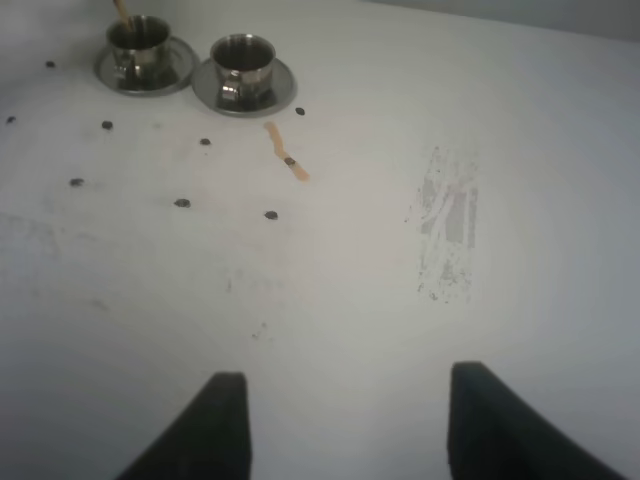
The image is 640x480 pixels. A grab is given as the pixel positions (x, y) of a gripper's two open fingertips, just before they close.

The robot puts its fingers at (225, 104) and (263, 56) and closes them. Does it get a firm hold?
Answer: Yes

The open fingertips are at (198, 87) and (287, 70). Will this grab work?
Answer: Yes

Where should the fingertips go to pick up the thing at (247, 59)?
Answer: [[200, 78], [285, 78]]

